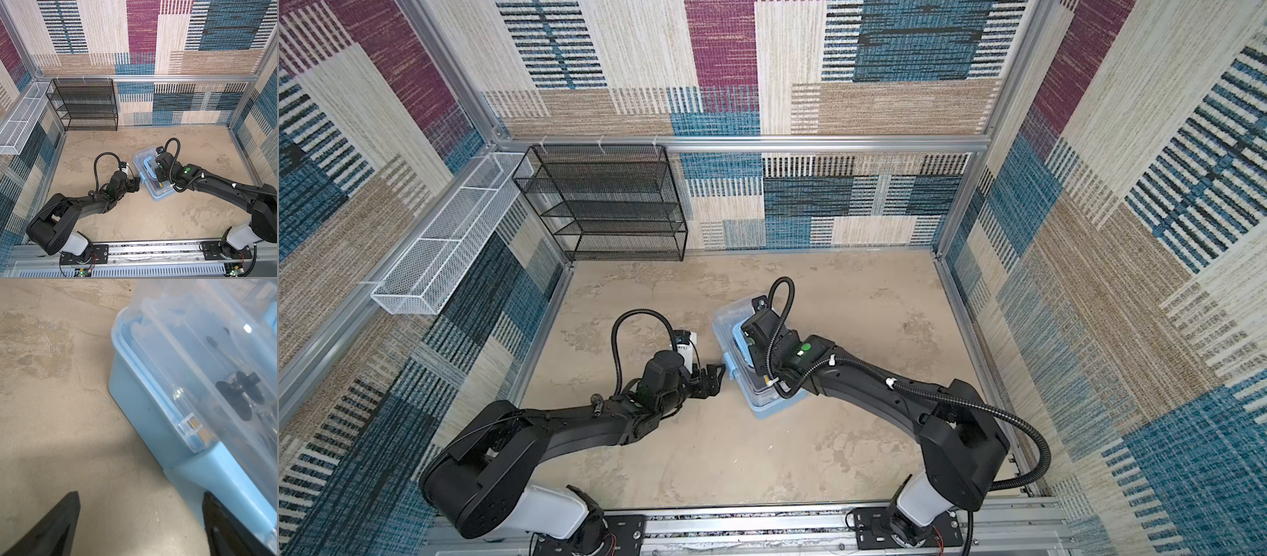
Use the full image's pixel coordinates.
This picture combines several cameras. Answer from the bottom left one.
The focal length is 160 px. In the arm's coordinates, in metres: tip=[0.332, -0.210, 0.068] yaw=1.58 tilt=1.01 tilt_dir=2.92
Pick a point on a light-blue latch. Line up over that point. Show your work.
Light-blue latch: pixel (226, 482)
Going straight down, the gripper lands at: (118, 503)
Offset right in the image ≈ 0.040 m
Offset up in the image ≈ 0.008 m
Image right, in the arm's axes = (cos(yaw), sin(yaw)) = (cos(1.58), sin(1.58)) = (-0.009, 1.000)
Image up, in the arm's axes = (-sin(yaw), cos(yaw)) = (-1.000, -0.009)
Move = offset right * image right + offset up * image up = 0.040 * (-0.009, 1.000) + 0.008 * (-1.000, -0.009) = (-0.008, 0.040) m
Target = tip + move = (0.332, -0.210) + (-0.008, 0.040) = (0.324, -0.170) m
Length of the move = sqrt((-0.008)^2 + 0.040^2) = 0.041 m
Already lined up (within 0.02 m)? 0.041 >= 0.02, so no
